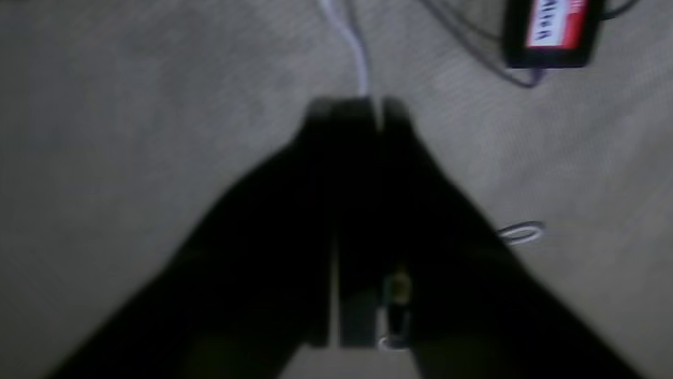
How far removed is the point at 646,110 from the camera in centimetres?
23.3

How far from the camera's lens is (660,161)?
0.815 feet

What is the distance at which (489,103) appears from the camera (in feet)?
0.777

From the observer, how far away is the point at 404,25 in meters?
0.216

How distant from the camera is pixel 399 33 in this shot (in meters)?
0.219

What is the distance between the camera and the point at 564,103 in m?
0.235

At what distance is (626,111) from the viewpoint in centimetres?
23.5

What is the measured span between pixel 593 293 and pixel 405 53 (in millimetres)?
170

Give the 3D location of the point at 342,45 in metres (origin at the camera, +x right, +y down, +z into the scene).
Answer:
(0.003, -0.055, 0.222)

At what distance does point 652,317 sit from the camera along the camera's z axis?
0.312 metres

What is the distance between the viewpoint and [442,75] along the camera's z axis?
9.05 inches

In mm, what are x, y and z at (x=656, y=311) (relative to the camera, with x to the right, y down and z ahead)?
(170, 65, 308)

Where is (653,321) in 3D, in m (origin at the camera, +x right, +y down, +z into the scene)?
(0.172, 0.071, 0.314)
